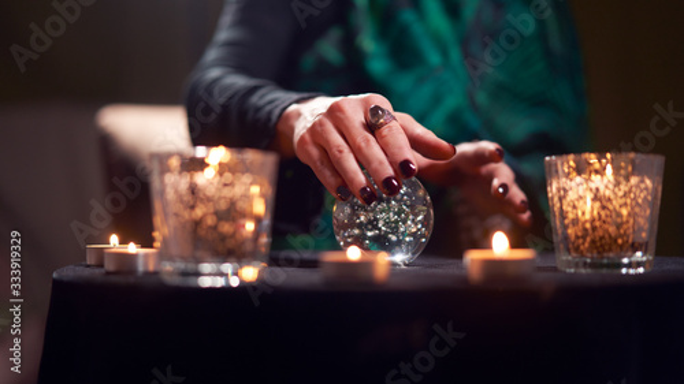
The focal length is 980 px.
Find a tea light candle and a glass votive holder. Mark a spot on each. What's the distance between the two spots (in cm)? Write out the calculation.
Tea light candle: at (354, 267), depth: about 54.6 cm
Glass votive holder: at (212, 213), depth: about 56.1 cm
Difference across the image: about 8.7 cm
Depth difference = 56.1 - 54.6 = 1.5 cm
Distance = sqrt(difference across the image^2 + depth difference^2) = sqrt(8.7^2 + 1.5^2) = 8.8 cm
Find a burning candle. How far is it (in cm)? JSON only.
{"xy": [498, 261], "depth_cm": 55.7}
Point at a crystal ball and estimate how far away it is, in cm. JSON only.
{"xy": [387, 223], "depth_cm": 70.4}
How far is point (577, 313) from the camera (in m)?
0.53
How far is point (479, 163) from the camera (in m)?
0.88
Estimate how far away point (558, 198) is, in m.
0.63
